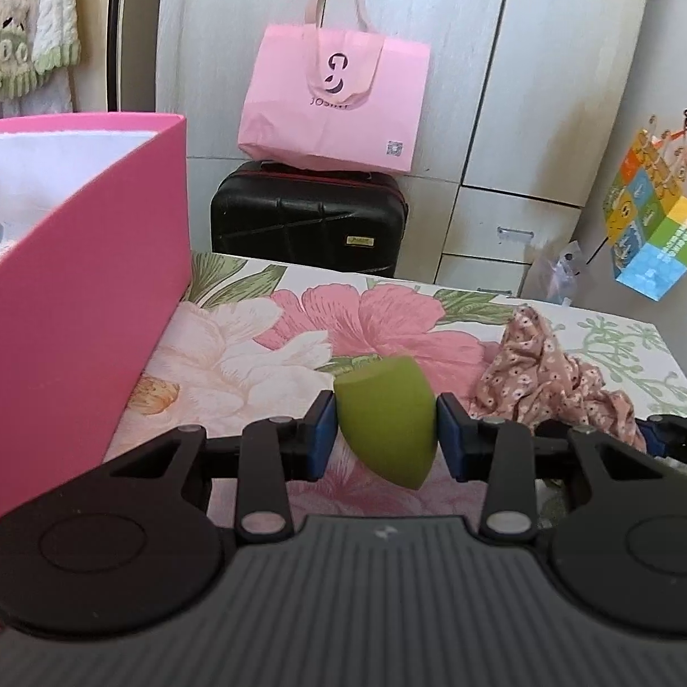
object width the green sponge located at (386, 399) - 3.2 cm
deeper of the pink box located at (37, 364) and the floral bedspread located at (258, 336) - the floral bedspread
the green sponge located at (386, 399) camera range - 13.5 cm
